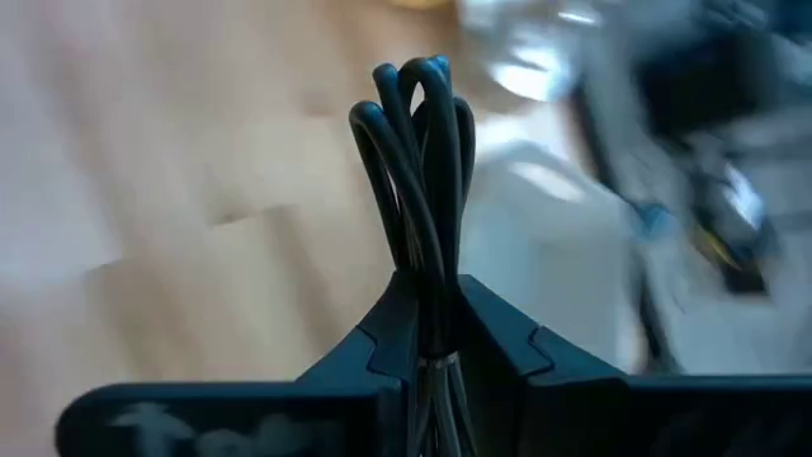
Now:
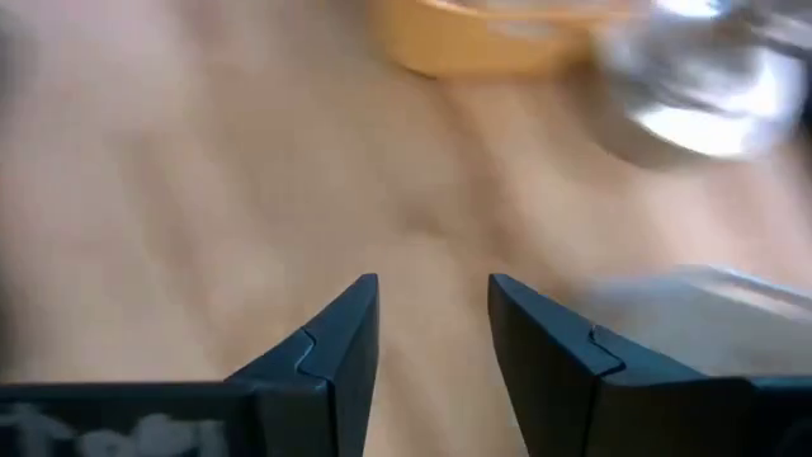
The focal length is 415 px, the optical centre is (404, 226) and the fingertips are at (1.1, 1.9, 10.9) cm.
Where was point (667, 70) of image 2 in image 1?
[506, 32]
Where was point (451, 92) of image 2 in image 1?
[348, 6]
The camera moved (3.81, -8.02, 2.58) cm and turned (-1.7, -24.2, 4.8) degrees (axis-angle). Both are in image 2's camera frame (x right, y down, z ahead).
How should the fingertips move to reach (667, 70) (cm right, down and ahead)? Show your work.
In image 1: (506, 32)
Lens distortion: small
Without the rotation = (506, 32) rotated by (1.7, 24.2, -4.8) degrees = (708, -47)
Disparity in y = -47 - 70 = -117 px
Pixels from centre = -47 - 226 = -273 px
Depth = (focal length · move down - pixels from centre · move ahead) / disparity = (415 · (-8.02) - (-273) · 2.58) / (-117) = (-3328.3 - (-704.34)) / (-117) = -2623.96 / (-117) = 22.4 cm
Right of the camera ≈ 14.4 cm
Down from the camera ≈ -8.6 cm
From the fingertips = (right, down, depth) - fingertips = (14.4, -8.6, 22.4) - (1.1, 1.9, 10.9) = (13.3, -10.5, 11.5) cm
Is that point where the fingertips would close? no
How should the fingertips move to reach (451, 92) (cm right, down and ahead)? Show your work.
In image 1: (348, 6)
Lens distortion: small
Without the rotation = (348, 6) rotated by (1.7, 24.2, -4.8) degrees = (507, -18)
Disparity in y = -18 - 92 = -110 px
Pixels from centre = -18 - 226 = -244 px
Depth = (focal length · move down - pixels from centre · move ahead) / disparity = (415 · (-8.02) - (-244) · 2.58) / (-110) = (-3328.3 - (-629.52)) / (-110) = -2698.78 / (-110) = 24.5 cm
Right of the camera = (x - centre x) · depth / focal length = (451 - 404) · 24.5 / 415 = 2.8 cm
Down from the camera = (y - centre y) · depth / focal length = (92 - 226) · 24.5 / 415 = -7.9 cm
From the fingertips = (right, down, depth) - fingertips = (2.8, -7.9, 24.5) - (1.1, 1.9, 10.9) = (1.7, -9.8, 13.6) cm
Is that point where the fingertips would close? no
